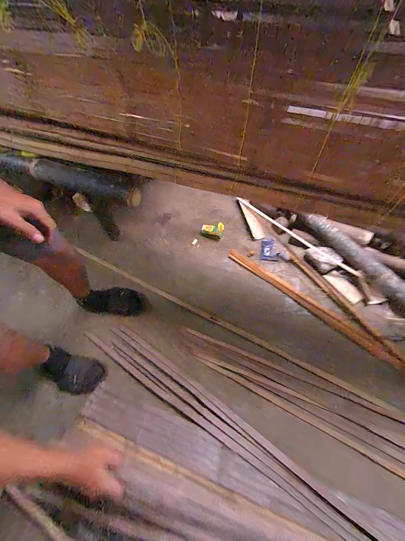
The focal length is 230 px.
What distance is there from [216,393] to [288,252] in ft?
2.203

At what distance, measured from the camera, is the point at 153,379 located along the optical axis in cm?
82.6

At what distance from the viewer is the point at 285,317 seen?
923 millimetres

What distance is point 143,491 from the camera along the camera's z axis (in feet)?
2.125

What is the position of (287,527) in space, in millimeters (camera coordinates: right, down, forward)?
(220, 664, 588)

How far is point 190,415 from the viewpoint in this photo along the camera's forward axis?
755 millimetres

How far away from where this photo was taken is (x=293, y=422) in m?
0.731

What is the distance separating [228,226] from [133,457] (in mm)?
1017

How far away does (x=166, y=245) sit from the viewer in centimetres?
118.1

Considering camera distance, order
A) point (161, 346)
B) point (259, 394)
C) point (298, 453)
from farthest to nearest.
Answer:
1. point (161, 346)
2. point (259, 394)
3. point (298, 453)

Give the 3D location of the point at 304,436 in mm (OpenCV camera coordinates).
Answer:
(316, 514, 707)

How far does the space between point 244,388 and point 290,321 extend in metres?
0.312

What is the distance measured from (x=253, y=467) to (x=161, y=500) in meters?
0.273

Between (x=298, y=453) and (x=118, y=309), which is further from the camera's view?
(x=118, y=309)

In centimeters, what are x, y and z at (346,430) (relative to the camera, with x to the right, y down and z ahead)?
(46.1, 51.0, 72.6)

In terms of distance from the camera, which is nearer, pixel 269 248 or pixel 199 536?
pixel 199 536

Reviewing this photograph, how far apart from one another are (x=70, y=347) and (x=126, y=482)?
48.8 cm

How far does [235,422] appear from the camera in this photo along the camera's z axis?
0.730 m

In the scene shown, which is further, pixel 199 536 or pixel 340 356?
pixel 340 356

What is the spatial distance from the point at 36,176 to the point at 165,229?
591 mm

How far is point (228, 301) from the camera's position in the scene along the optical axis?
38.82 inches

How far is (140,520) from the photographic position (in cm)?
61.4

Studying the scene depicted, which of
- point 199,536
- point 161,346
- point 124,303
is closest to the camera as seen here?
point 199,536
